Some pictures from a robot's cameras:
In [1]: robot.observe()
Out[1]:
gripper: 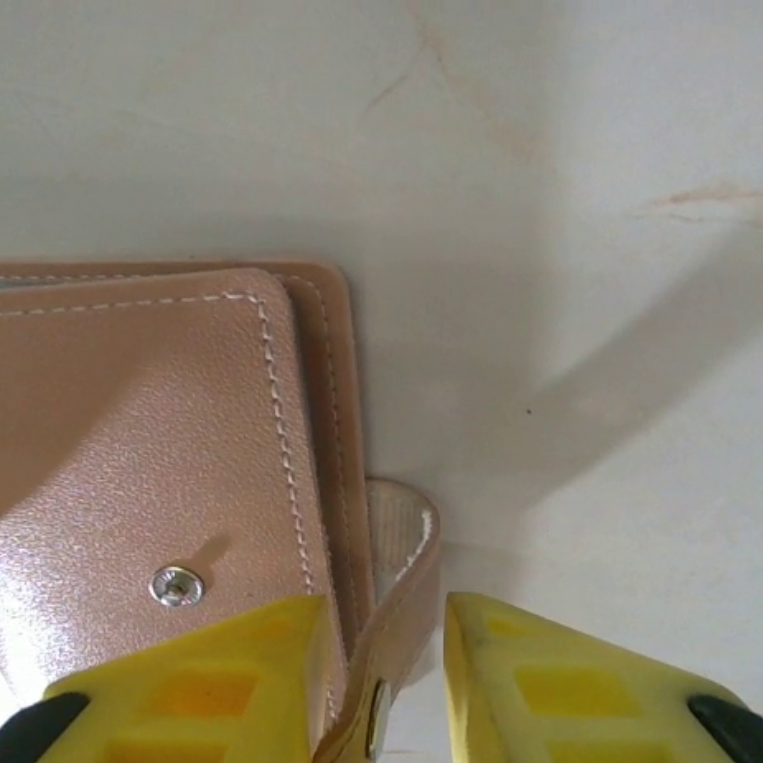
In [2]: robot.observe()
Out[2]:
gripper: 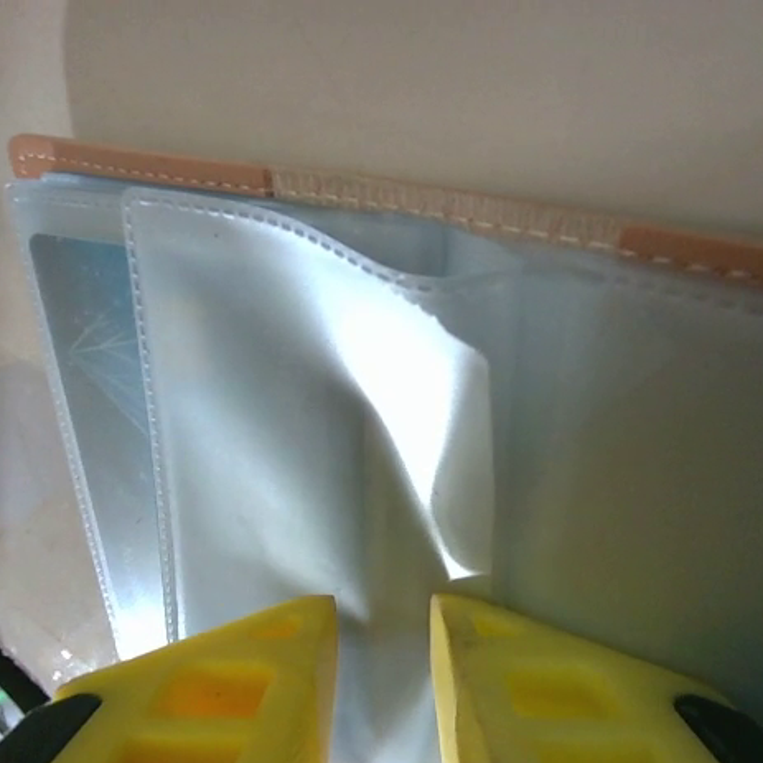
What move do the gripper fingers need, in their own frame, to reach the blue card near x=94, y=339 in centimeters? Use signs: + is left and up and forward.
(4.8, 3.3, 2.8)

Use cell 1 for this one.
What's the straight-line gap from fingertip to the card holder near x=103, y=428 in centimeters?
5.2

